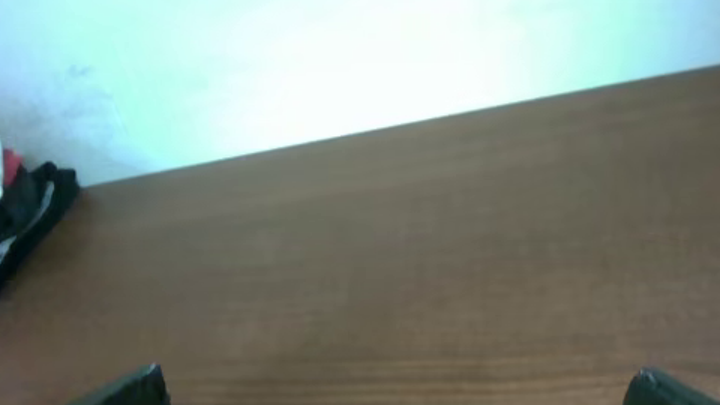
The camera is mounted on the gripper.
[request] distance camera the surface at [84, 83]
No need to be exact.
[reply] ~28 in
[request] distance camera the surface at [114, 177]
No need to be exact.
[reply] ~32 in
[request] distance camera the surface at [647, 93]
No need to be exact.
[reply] ~22 in
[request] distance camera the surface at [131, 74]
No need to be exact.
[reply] ~28 in
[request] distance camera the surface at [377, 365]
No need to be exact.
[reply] ~14 in
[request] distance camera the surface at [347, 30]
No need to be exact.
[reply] ~24 in
